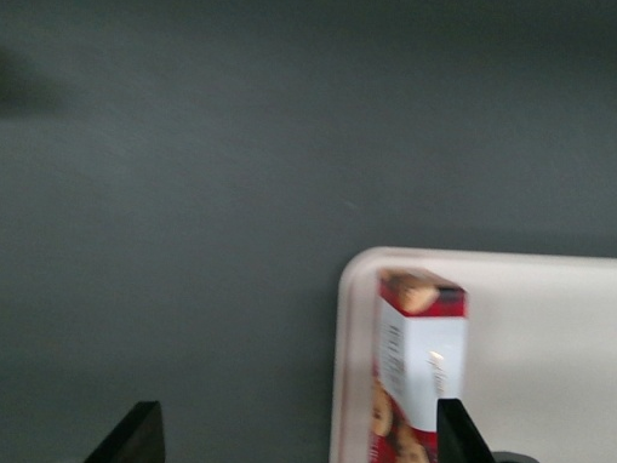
the spot at column 609, row 59 observed depth (inches):
12.8
the spot at column 86, row 209 → the spot at column 400, row 166 length (inches):
8.5
camera depth of the spot at column 0, row 419 (inches):
13.2
the spot at column 187, row 30 observed depth (inches):
12.6
